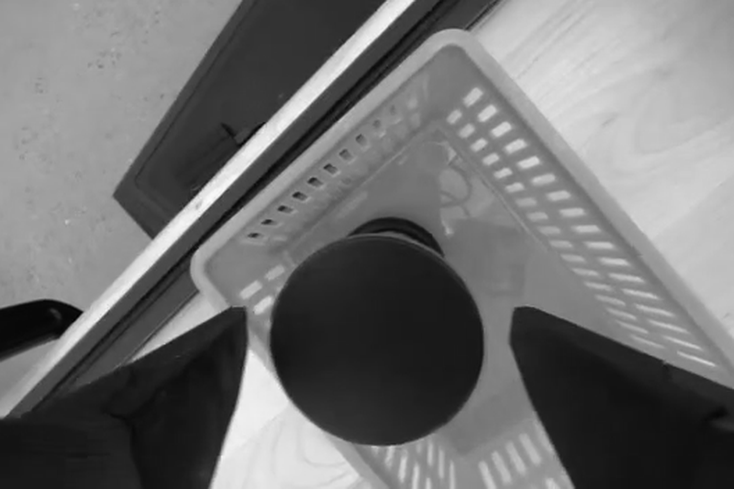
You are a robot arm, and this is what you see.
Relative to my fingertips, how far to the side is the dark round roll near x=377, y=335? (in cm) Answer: 0.1 cm left.
